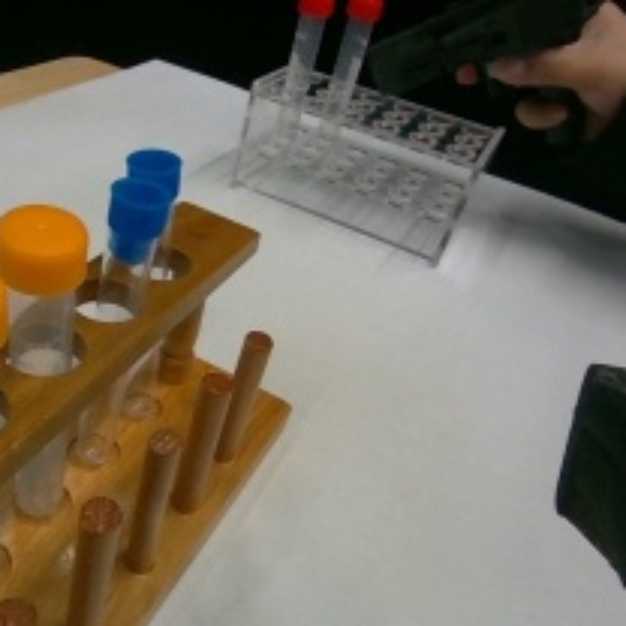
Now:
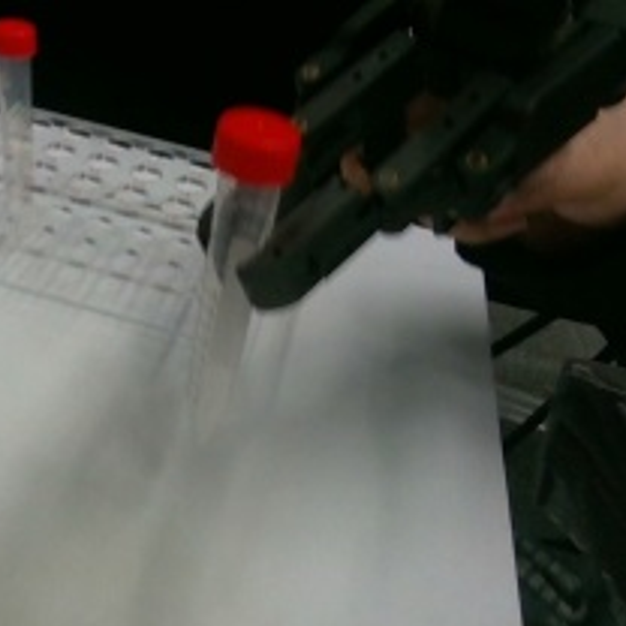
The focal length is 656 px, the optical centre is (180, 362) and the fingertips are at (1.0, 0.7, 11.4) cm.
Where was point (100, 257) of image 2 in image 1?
[351, 177]
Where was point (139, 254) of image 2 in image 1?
[385, 176]
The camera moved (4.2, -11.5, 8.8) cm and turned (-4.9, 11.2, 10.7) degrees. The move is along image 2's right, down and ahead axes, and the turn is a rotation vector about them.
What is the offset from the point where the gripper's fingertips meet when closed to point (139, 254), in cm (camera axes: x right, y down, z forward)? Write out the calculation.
Same point in image 1: (385, 176)
Lens distortion: small
Corrected for the turn = (385, 176) rotated by (4.9, -11.2, -10.7) degrees = (213, 99)
Disparity in y = 99 − 254 = -155 px
Pixels from centre = 99 − 362 = -263 px
Depth = (focal length × move down − pixels from centre × move ahead) ÷ disparity = (656 × (-11.5) − (-263) × 8.8) ÷ (-155) = (-7544 − (-2314.4)) ÷ (-155) = -5229.6 ÷ (-155) = 33.7 cm
Right of the camera = (x − centre x) × depth ÷ focal length = (139 − 180) × 33.7 ÷ 656 = -2.1 cm
Down from the camera = (y − centre y) × depth ÷ focal length = (254 − 362) × 33.7 ÷ 656 = -5.5 cm
From the fingertips = (right, down, depth) − fingertips = (-2.1, -5.5, 33.7) − (1.0, 0.7, 11.4) = (-3.1, -6.2, 22.3) cm
If I closed now, would that point be between the fingertips? no
